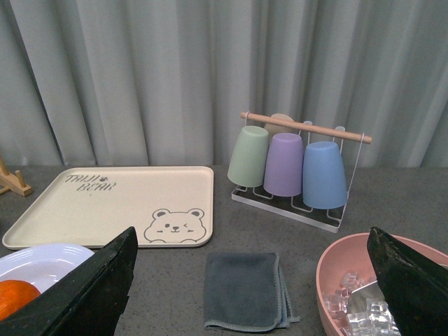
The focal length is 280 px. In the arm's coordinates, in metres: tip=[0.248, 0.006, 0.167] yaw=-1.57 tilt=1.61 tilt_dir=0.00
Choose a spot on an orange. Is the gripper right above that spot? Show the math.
Orange: at (17, 293)
Where the gripper would land: below the image
Error right in the image ~ -0.275 m
Error up in the image ~ 0.160 m
Image right, in the arm's axes = (cos(yaw), sin(yaw)) = (cos(-1.57), sin(-1.57)) = (0.001, -1.000)
Image up, in the arm's axes = (-sin(yaw), cos(yaw)) = (1.000, 0.001)
Move = error right * image right + error up * image up = -0.275 * (0.001, -1.000) + 0.160 * (1.000, 0.001) = (0.160, 0.275) m
Goal = tip + move = (0.248, 0.006) + (0.160, 0.275) = (0.408, 0.281) m
Distance to move = sqrt(0.160**2 + 0.275**2) = 0.318 m
Lined up (within 0.02 m)? 0.318 >= 0.02, so no
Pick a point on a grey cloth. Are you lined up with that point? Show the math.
Grey cloth: at (246, 297)
Where the gripper would land: below the image
Error right in the image ~ 0.020 m
Error up in the image ~ 0.195 m
Image right, in the arm's axes = (cos(yaw), sin(yaw)) = (cos(-1.57), sin(-1.57)) = (0.001, -1.000)
Image up, in the arm's axes = (-sin(yaw), cos(yaw)) = (1.000, 0.001)
Move = error right * image right + error up * image up = 0.020 * (0.001, -1.000) + 0.195 * (1.000, 0.001) = (0.195, -0.020) m
Goal = tip + move = (0.248, 0.006) + (0.195, -0.020) = (0.443, -0.014) m
Distance to move = sqrt(0.195**2 + (-0.020)**2) = 0.196 m
Lined up (within 0.02 m)? 0.196 >= 0.02, so no
